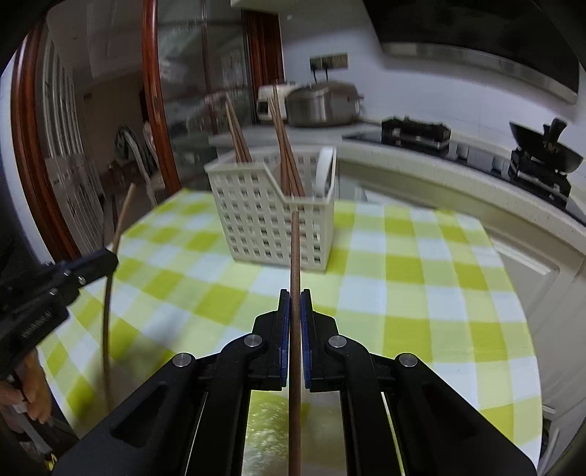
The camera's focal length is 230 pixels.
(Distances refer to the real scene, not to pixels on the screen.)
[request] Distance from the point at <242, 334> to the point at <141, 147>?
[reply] Close to 236.4 centimeters.
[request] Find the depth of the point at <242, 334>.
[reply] I'd say 23.2 centimeters.
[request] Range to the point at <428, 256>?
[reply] Looks like 30.9 centimeters.
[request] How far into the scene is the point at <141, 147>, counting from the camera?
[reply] Around 174.0 centimeters.
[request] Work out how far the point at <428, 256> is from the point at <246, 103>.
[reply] They're about 147.1 centimeters apart.
